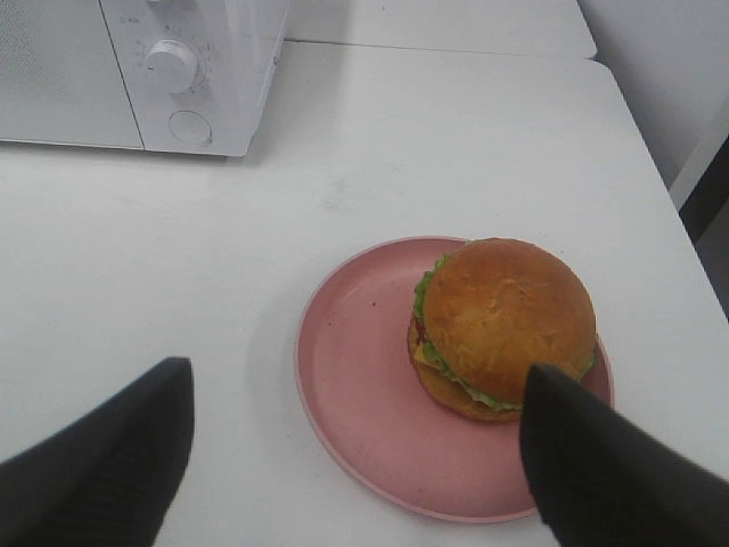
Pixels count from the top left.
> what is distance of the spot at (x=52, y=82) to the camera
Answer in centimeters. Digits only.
47.4
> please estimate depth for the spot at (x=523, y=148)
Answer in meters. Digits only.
0.566
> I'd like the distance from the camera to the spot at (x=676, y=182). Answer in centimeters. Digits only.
60.7
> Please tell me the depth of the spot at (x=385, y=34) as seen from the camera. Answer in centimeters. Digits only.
70.7
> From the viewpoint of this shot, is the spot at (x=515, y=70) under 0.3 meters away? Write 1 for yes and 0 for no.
0
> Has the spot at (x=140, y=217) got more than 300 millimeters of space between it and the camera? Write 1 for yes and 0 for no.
1
